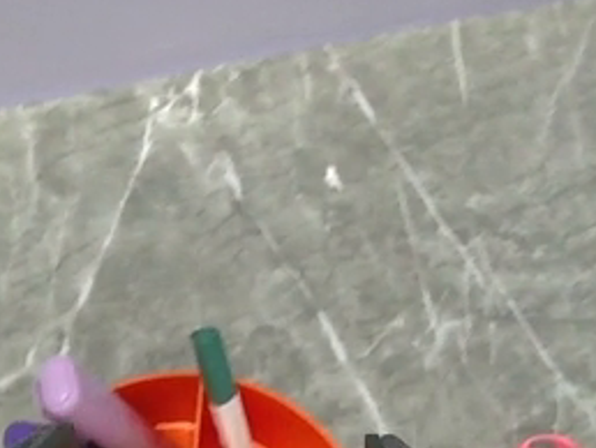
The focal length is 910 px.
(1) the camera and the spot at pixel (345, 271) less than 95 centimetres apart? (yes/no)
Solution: Yes.
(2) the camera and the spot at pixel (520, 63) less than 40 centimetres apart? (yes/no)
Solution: No.
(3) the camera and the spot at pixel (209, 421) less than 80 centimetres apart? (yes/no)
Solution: Yes.
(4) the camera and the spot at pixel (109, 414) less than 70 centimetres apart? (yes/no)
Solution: Yes.
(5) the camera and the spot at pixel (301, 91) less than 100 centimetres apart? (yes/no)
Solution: Yes.
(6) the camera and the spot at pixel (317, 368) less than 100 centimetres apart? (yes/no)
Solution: Yes.
